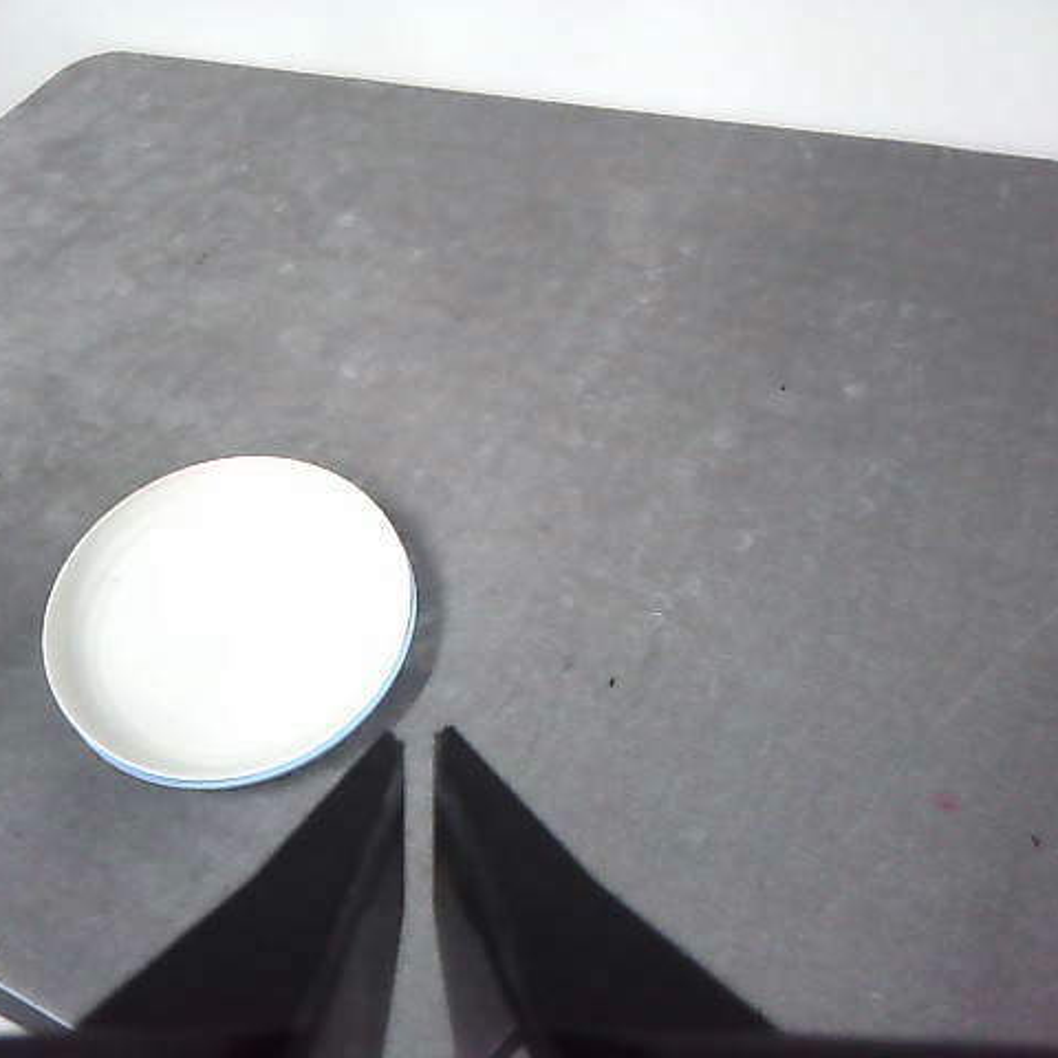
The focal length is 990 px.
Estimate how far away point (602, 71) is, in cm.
82.0
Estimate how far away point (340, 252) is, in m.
0.765
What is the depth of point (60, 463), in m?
0.668
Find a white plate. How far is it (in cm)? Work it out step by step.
Location: (232, 611)
Edges: (60, 706), (397, 538)
Span in pixels = sqrt((397 - 60)^2 + (706 - 538)^2) = 377 px
Physical span: about 20.1 cm
Distance from the camera = focal length * physical span / span in pixels = 990 * 20.1 / 377 = 52.8 cm
